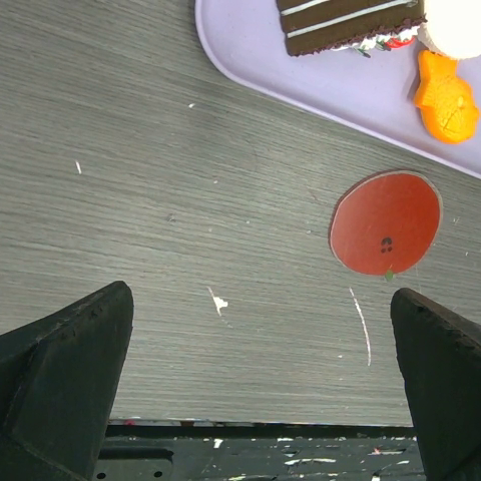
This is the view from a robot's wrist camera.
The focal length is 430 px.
The orange fish-shaped cookie at pixel (445, 104) — real length?
A. 1.4 in
B. 2.5 in
Answer:
B
Check which of the orange fish-shaped cookie at pixel (445, 104) and the orange coaster at pixel (386, 220) is farther from the camera.
A. the orange fish-shaped cookie
B. the orange coaster
Answer:
B
The chocolate cake slice at pixel (324, 24) — depth?
A. 8.8 in
B. 5.6 in
Answer:
A
